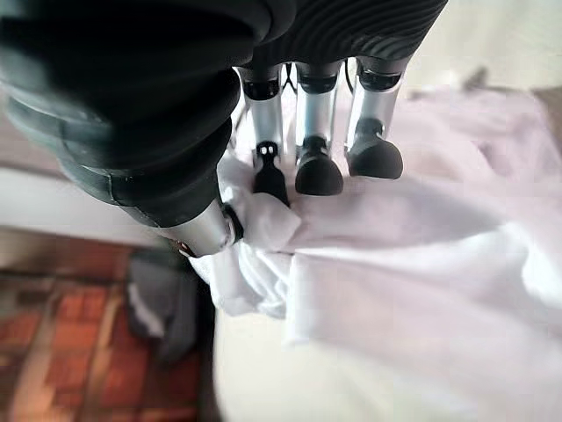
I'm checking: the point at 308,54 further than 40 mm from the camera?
Yes.
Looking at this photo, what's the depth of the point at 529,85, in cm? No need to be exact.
22 cm.
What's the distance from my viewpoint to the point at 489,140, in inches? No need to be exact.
8 in.
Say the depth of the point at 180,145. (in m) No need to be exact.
0.06 m.
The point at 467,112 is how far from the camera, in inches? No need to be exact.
9 in.
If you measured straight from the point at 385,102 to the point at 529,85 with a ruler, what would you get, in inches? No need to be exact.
7 in.
